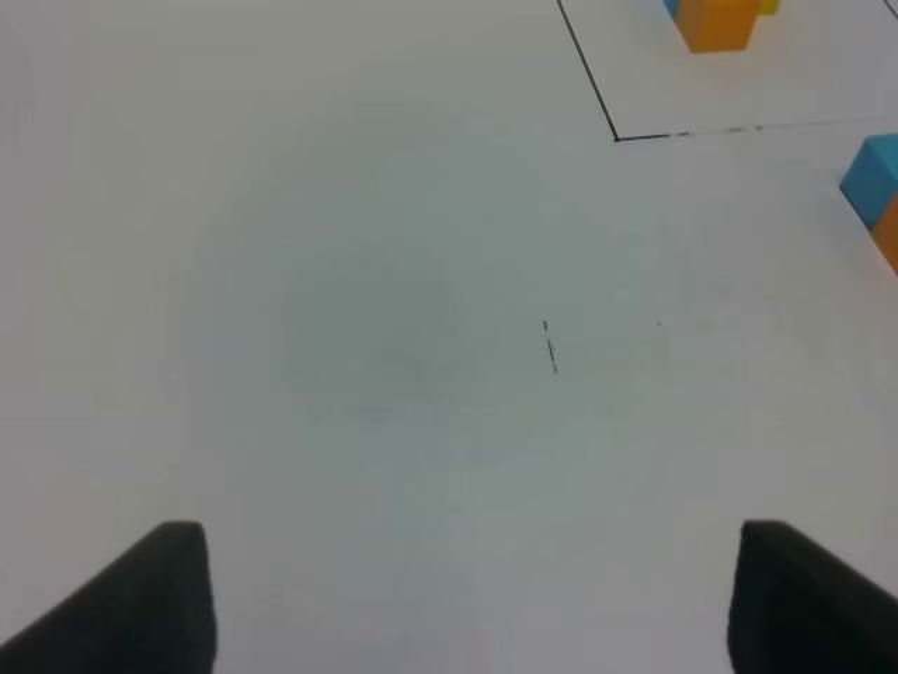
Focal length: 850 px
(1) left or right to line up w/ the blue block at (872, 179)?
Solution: right
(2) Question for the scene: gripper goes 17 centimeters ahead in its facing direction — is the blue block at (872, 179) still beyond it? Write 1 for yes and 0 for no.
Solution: 1
